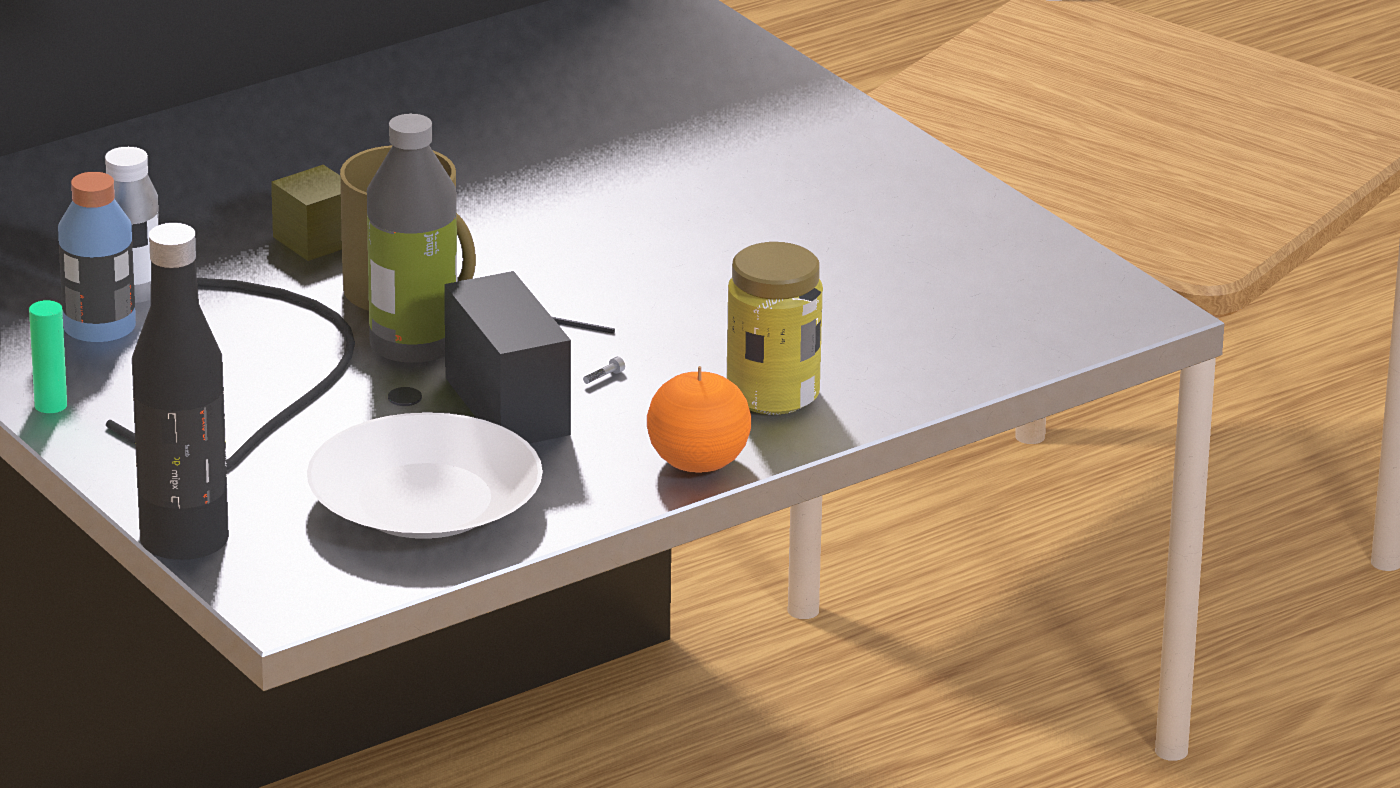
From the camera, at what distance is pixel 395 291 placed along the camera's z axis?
3.793 meters

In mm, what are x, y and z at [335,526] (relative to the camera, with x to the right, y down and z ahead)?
(-246, 90, 3625)

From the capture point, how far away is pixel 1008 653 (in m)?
4.714

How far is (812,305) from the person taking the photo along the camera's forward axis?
3726 millimetres

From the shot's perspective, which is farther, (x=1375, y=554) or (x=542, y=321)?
(x=1375, y=554)

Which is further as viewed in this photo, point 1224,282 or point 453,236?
point 1224,282

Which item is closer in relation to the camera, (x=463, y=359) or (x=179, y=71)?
(x=463, y=359)

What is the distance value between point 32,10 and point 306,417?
48.2cm

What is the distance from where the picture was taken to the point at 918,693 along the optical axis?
4.657 meters

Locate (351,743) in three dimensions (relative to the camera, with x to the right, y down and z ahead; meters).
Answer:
(-0.296, 0.297, 4.557)

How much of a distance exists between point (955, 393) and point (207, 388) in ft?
1.866

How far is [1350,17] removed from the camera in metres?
5.832

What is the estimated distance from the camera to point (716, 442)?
365.6cm

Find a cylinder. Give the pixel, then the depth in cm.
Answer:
(48, 356), 372.7 cm

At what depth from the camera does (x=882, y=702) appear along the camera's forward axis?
15.235 ft

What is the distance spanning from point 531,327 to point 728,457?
16.8cm

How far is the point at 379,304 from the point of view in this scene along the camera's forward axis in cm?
380.7

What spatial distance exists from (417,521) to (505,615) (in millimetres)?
980
